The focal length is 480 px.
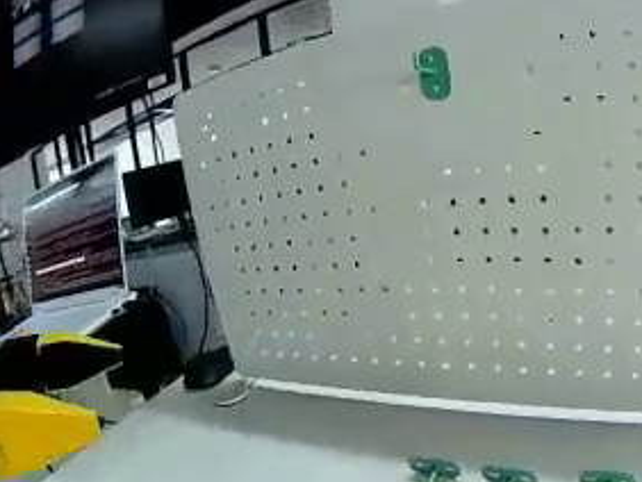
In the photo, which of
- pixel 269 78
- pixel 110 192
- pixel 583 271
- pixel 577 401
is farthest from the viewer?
pixel 110 192

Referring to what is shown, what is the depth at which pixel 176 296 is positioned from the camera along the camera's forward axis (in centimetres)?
270.9

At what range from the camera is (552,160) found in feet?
1.104

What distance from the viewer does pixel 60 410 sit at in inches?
5.70

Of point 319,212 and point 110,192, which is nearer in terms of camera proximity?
point 319,212

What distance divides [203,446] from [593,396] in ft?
1.319

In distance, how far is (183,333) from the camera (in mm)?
2742

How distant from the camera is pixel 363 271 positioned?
45.9cm

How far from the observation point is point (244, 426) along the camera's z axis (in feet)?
1.653

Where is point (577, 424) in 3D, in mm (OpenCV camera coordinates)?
(226, 160, 363)

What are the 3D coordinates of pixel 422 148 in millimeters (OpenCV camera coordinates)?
(82, -79, 395)

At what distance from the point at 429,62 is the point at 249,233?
10.42 inches

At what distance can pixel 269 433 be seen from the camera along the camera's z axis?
47.9 cm

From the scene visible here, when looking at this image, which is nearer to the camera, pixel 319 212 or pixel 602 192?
pixel 602 192

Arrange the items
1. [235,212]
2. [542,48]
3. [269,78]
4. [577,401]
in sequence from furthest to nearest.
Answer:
[235,212] → [269,78] → [577,401] → [542,48]

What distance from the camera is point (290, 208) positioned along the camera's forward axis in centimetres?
48.7

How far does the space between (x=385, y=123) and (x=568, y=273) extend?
19.8 cm

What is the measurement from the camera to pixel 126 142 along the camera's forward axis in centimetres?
546.9

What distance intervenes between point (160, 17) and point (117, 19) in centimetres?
7.7

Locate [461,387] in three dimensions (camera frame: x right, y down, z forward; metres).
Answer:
(0.133, 0.140, 0.433)

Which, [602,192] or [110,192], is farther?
[110,192]

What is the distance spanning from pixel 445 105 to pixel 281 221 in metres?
0.207

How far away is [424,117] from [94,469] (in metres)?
0.514
